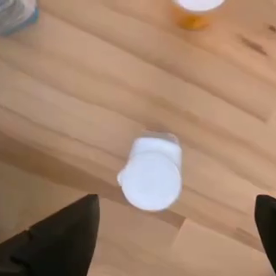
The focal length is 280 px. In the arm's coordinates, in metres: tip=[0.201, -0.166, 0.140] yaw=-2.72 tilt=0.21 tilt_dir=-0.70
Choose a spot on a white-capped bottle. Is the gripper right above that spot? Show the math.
White-capped bottle: at (152, 173)
Spot straight below the gripper: (179, 169)
Offset right in the picture ≈ -0.016 m
Offset up in the picture ≈ -0.002 m
Picture right, in the arm's axes = (cos(yaw), sin(yaw)) = (cos(-2.72), sin(-2.72)) = (-0.912, -0.409)
Picture up, in the arm's axes = (-sin(yaw), cos(yaw)) = (0.409, -0.912)
Move = offset right · picture right + offset up · picture up = -0.016 · (-0.912, -0.409) + (-0.002) · (0.409, -0.912) = (0.014, 0.008) m
Target = tip + move = (0.201, -0.166) + (0.014, 0.008) = (0.215, -0.158) m
Distance to move = √(0.014² + 0.008²) = 0.016 m
Lined up (within 0.02 m)? 0.016 < 0.02, so yes
